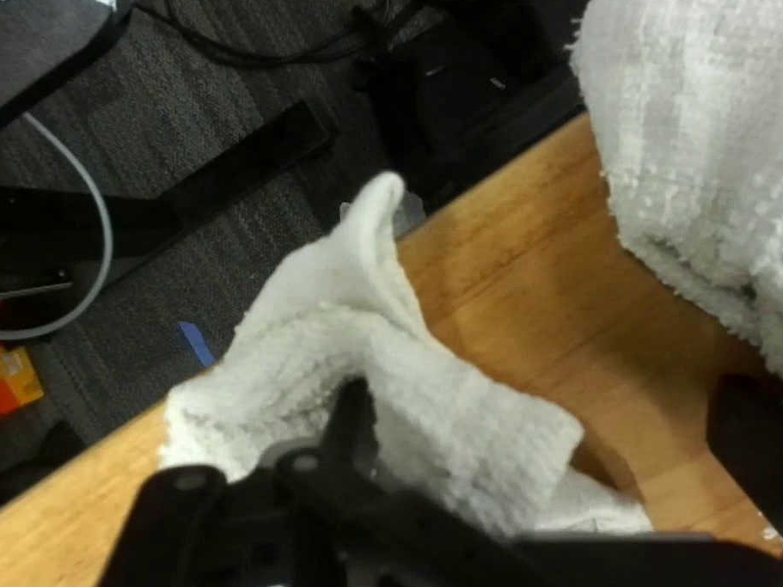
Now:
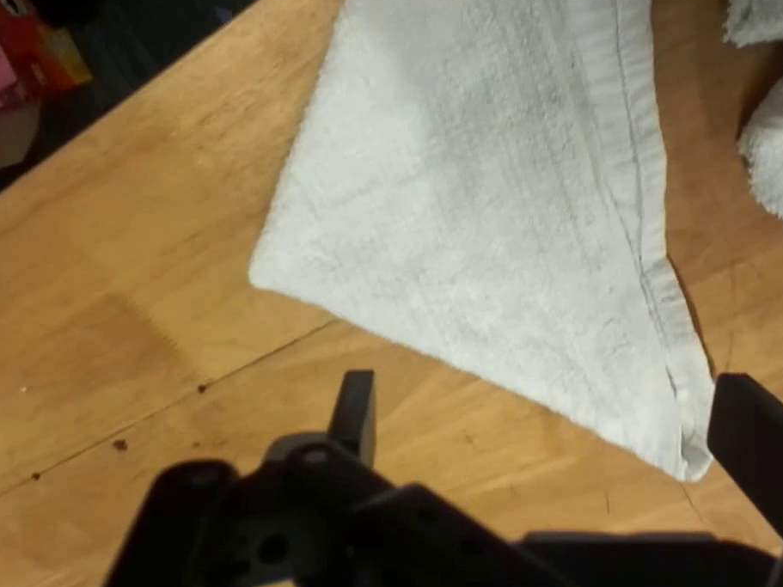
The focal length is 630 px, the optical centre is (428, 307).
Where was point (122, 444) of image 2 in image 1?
out of view
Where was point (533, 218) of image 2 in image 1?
out of view
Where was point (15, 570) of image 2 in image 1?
out of view
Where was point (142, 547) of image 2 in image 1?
on the gripper
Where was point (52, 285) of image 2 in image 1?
out of view
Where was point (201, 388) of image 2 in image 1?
out of view
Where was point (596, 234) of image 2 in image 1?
out of view
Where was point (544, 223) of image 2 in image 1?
out of view
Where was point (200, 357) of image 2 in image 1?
out of view
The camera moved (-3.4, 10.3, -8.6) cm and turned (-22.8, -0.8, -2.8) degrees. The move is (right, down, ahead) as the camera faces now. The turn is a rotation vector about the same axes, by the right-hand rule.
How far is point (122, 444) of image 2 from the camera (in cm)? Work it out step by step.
Same point in image 1: out of view, so can't triangulate
Estimated depth ≈ 39.8 cm
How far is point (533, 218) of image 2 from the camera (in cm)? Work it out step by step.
Same point in image 1: out of view, so can't triangulate
Estimated depth ≈ 30.3 cm
